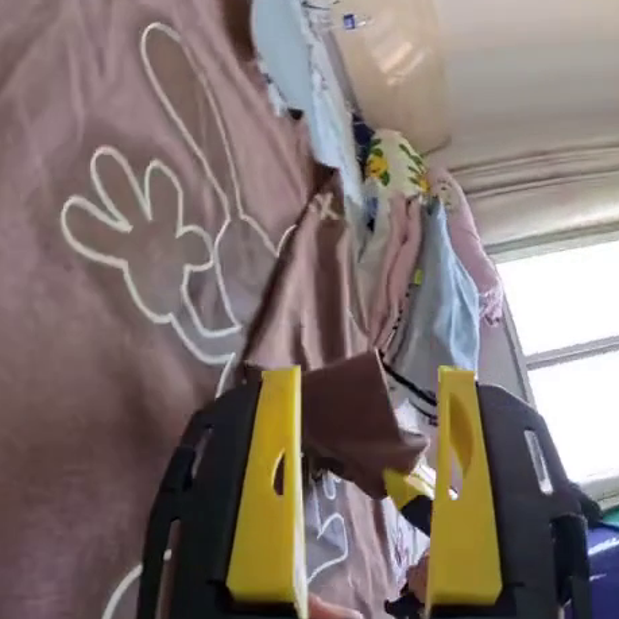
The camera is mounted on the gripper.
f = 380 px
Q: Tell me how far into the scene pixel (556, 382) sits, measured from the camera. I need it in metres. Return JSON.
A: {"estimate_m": 1.765}
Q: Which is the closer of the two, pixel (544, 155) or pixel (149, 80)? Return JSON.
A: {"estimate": "pixel (149, 80)"}
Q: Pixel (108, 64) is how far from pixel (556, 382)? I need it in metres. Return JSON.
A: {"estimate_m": 2.222}
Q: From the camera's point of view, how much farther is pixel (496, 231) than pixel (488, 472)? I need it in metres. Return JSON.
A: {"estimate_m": 1.901}
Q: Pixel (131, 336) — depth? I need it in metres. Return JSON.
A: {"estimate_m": 0.156}
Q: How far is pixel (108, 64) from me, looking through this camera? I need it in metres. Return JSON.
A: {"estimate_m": 0.178}
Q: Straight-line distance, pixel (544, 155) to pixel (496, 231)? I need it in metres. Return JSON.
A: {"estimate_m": 0.653}
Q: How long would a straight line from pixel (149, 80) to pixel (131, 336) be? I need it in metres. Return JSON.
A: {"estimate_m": 0.173}
